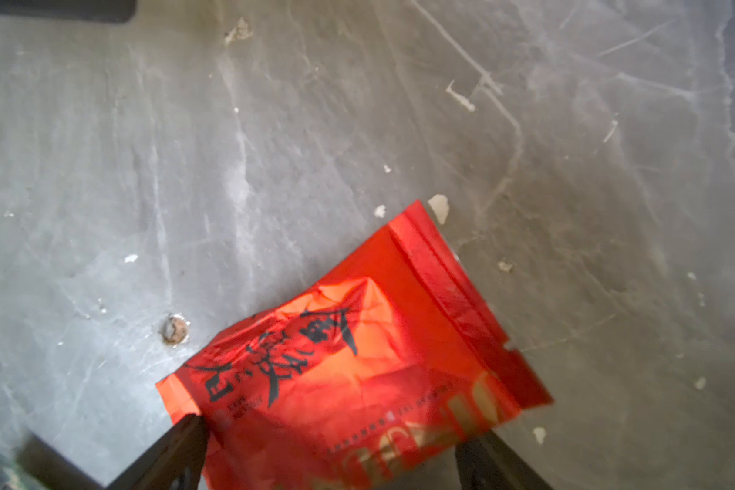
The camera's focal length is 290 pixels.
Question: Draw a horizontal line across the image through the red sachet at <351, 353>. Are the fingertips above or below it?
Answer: In the image, the fingertips are below the red sachet at <351, 353>.

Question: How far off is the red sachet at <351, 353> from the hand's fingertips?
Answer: I'd put it at 33 millimetres.

